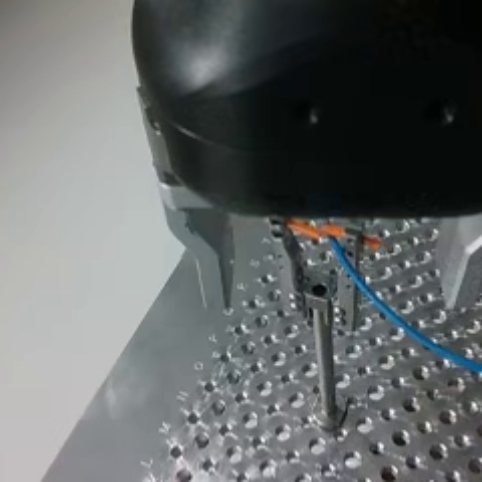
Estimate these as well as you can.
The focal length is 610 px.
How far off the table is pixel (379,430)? ~0 mm.
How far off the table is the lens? ~323 mm.
